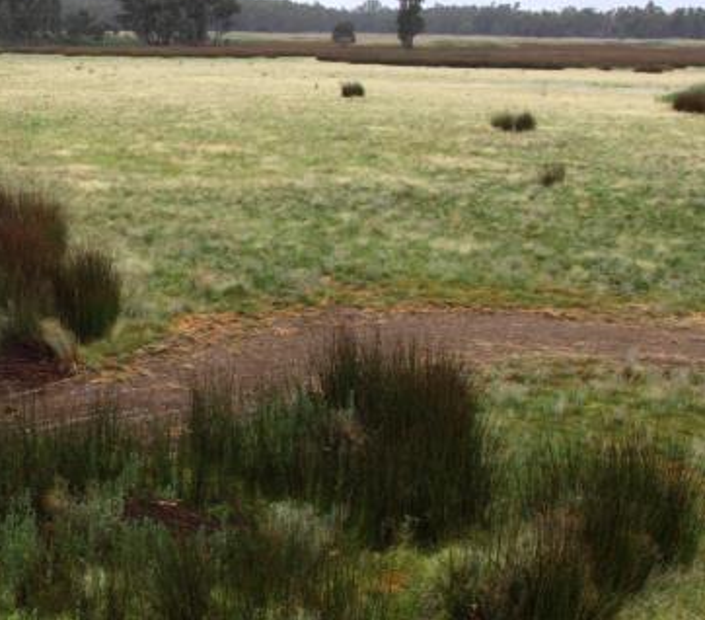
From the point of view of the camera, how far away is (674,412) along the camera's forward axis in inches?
366

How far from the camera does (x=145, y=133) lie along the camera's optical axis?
1067 inches

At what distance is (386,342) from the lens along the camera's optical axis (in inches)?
414

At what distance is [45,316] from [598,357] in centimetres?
571

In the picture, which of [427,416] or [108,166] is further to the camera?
[108,166]

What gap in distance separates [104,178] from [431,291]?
368 inches

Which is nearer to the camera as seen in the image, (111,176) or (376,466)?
(376,466)

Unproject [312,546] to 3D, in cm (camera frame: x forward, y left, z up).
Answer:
(527, 21, -123)

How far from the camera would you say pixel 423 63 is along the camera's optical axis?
247ft

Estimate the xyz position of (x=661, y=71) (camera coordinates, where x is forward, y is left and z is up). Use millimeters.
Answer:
(71139, -20780, 16077)

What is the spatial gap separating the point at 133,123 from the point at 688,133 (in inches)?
625

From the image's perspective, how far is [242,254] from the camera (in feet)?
47.2

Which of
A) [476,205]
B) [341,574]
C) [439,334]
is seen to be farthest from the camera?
[476,205]

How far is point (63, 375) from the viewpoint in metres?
9.31

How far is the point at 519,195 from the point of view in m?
19.4

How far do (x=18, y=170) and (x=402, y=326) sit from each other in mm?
11647

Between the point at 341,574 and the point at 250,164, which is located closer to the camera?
the point at 341,574

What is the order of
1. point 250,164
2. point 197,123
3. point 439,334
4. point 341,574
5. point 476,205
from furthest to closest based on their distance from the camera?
point 197,123 → point 250,164 → point 476,205 → point 439,334 → point 341,574

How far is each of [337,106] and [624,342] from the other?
26.0m

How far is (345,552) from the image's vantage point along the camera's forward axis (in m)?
5.44

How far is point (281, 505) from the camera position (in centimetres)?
582

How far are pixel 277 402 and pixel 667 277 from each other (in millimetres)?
8558

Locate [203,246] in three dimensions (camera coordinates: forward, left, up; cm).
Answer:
(1473, 216, 92)
